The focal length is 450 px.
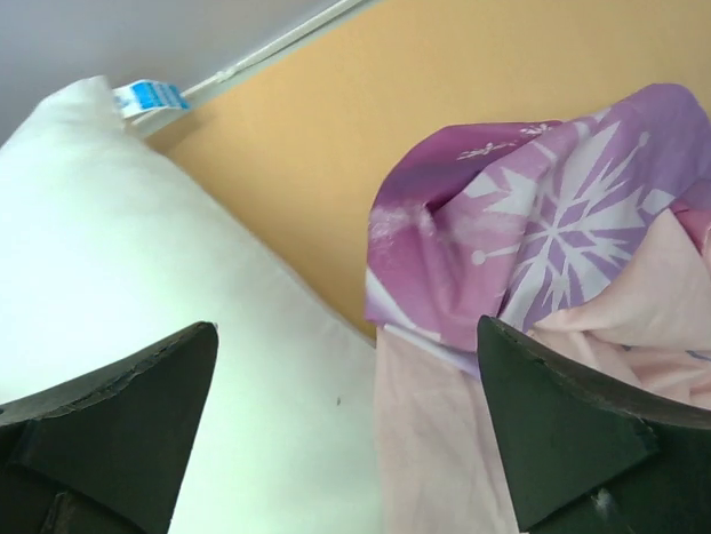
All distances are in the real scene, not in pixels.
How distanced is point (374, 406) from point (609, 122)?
233 mm

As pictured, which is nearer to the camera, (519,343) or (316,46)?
(519,343)

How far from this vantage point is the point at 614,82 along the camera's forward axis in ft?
1.268

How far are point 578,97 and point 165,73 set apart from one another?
477 mm

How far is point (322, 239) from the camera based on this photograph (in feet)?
1.554

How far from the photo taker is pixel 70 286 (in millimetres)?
351

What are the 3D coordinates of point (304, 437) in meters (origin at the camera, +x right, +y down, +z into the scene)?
(-0.032, 0.108, 0.285)

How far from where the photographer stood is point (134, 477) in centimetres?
9.6

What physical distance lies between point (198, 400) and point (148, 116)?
598 millimetres

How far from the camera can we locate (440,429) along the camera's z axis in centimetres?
27.4

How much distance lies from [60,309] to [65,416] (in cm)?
32.2

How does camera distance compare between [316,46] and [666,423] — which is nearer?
[666,423]

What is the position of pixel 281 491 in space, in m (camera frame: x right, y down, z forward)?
(-0.044, 0.135, 0.270)

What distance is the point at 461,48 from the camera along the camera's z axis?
451 millimetres

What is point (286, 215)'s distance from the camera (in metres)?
0.498

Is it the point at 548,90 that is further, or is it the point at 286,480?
the point at 548,90

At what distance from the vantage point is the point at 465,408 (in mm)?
281

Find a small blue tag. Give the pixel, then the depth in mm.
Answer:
(148,98), 529 mm
